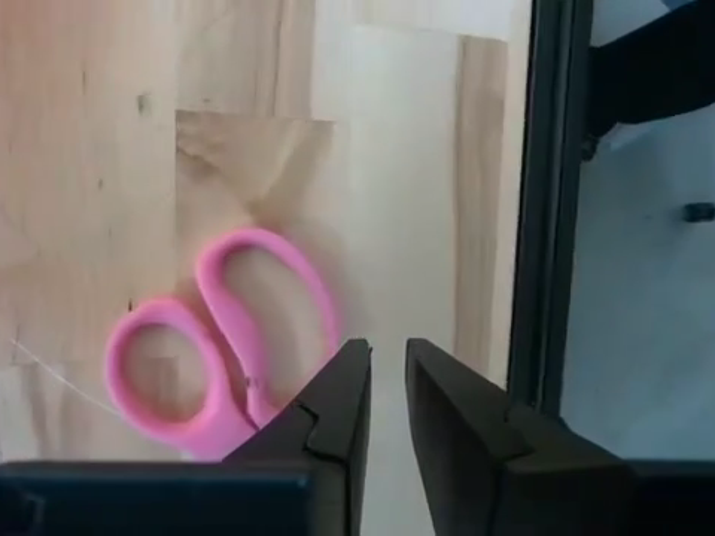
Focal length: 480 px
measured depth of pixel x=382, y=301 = 142 millimeters
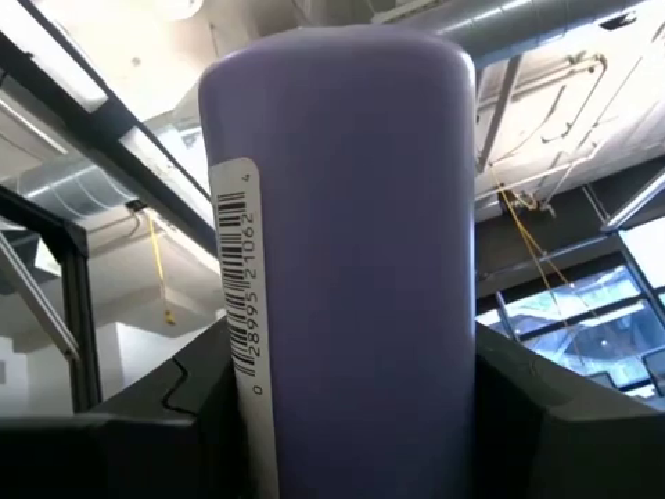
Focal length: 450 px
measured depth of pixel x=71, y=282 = 707 millimeters
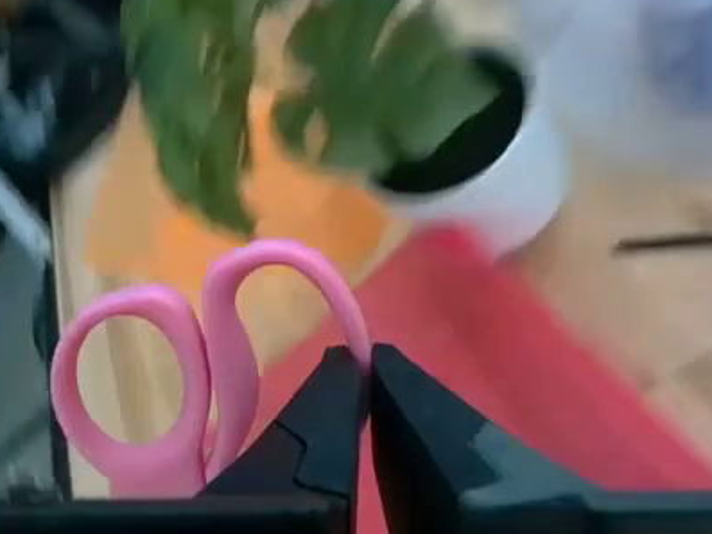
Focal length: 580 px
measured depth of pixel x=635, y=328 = 277 millimeters
